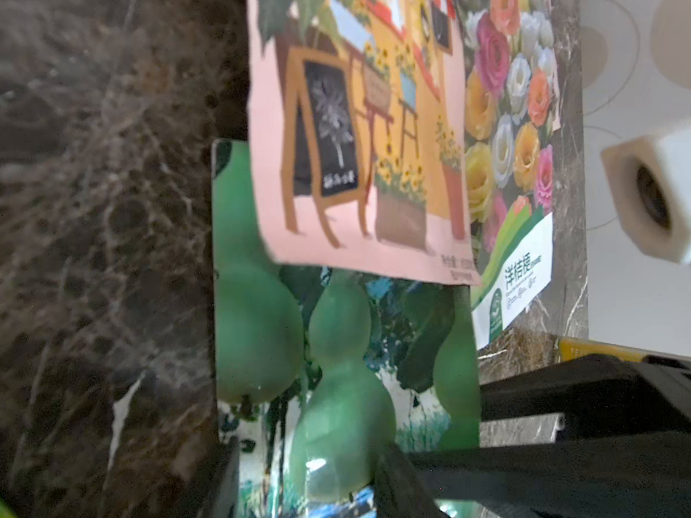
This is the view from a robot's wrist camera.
Looking at this frame, should the TCP go left to align with the orange-pink shop-print packet at x=350, y=112? Yes or no? No
Looking at this frame, should the TCP go left to align with the green gourd seed packet at x=342, y=332? Yes or no? No
Determine the axial distance between the fingertips and the orange-pink shop-print packet at x=350, y=112. 0.043 metres
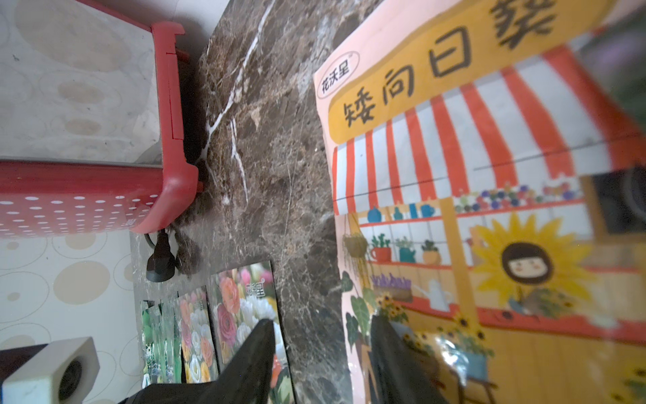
Looking at this frame, should the TCP go left to align with the striped-awning seed packet at x=454, y=175? Yes or no? No
Determine the axial distance between the fingertips and the striped-awning seed packet at x=454, y=175. 0.007 metres
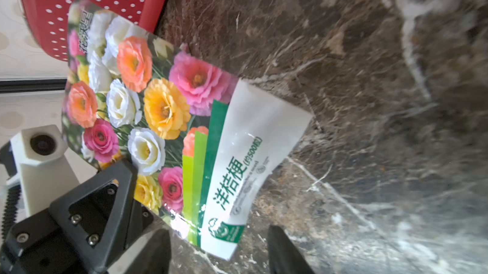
Looking at this frame, should the TCP go left to align with the flower-print seed packet at x=164, y=106? Yes or no? Yes
Determine the axial distance between the fingertips and the flower-print seed packet at x=164, y=106. 0.052 metres
